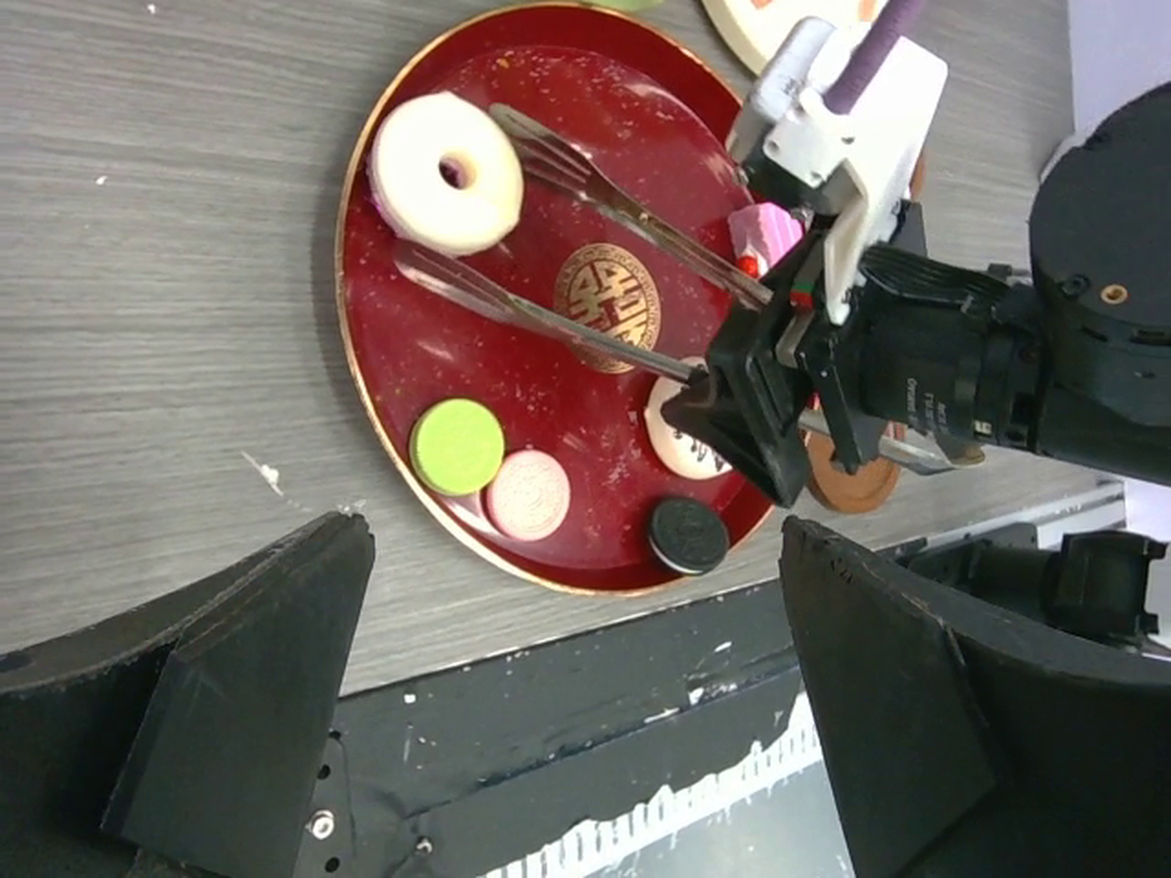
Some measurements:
If the photo is revealed on screen with a downward wipe, which of the pink macaron at (526, 498) or the white iced donut at (445, 165) shows up first? -> the white iced donut
Pushing a blind up over this picture from the bottom, which disappears first: the white iced donut at (445, 165) or the green macaron at (458, 439)? -> the green macaron
